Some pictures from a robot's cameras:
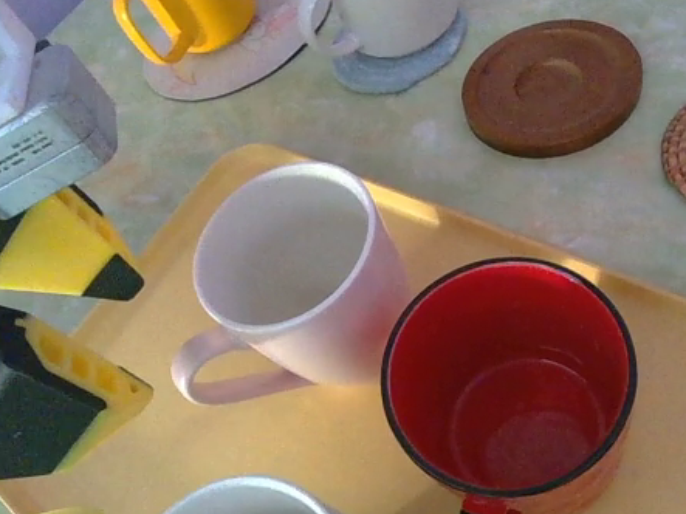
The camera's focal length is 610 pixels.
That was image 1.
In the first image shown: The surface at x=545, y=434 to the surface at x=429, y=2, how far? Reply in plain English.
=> I get 290 millimetres.
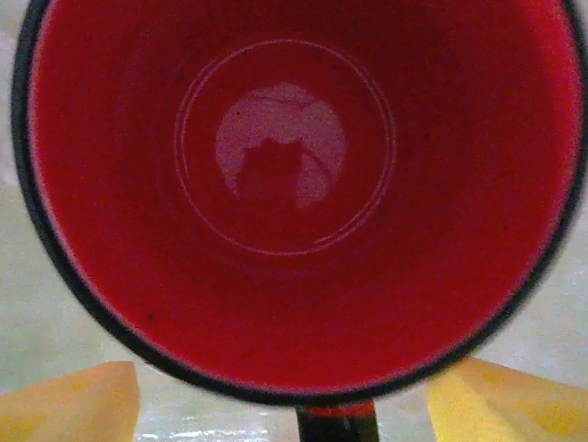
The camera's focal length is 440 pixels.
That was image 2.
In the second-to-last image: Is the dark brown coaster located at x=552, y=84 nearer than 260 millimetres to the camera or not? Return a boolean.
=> false
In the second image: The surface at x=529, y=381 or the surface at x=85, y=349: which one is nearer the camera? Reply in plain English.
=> The surface at x=529, y=381 is in front.
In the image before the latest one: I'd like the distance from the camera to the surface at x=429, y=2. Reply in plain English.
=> Its depth is about 405 millimetres.
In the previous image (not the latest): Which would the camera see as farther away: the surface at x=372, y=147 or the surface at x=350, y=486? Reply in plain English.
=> The surface at x=372, y=147 is further.
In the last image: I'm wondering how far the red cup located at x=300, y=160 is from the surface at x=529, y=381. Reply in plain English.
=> 91 millimetres or so.
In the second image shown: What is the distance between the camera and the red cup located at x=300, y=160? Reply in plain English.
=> Around 146 millimetres.
